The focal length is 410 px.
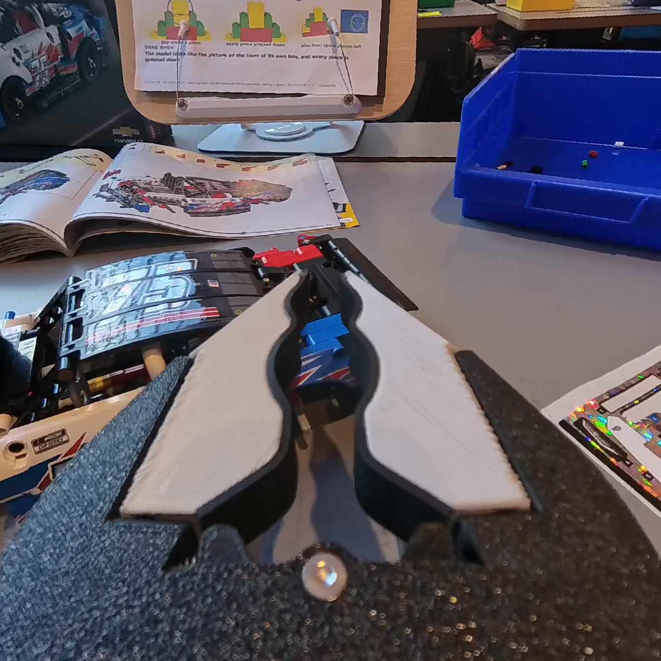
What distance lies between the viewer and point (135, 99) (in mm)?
472

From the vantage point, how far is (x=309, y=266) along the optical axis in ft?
0.81

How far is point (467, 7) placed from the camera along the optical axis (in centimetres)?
157.8

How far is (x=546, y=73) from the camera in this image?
49.2 centimetres

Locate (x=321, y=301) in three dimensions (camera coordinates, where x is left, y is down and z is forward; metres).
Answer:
(0.005, -0.017, 0.227)

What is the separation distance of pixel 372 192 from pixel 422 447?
405 millimetres

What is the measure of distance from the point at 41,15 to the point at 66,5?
0.140 feet

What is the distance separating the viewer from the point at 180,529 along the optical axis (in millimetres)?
62

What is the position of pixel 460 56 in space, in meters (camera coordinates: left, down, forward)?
(-0.529, -1.120, 1.615)

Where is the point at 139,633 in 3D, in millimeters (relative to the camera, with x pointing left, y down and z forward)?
(22, 34, 47)

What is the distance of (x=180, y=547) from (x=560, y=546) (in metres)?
0.06

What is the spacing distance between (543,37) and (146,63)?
5.357ft

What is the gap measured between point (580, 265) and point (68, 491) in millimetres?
357

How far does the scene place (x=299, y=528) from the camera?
0.590 ft

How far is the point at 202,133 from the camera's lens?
0.63 metres

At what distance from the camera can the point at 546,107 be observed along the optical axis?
0.51 metres

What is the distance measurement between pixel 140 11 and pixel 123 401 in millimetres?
498

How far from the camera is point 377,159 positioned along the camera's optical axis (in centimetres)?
51.7
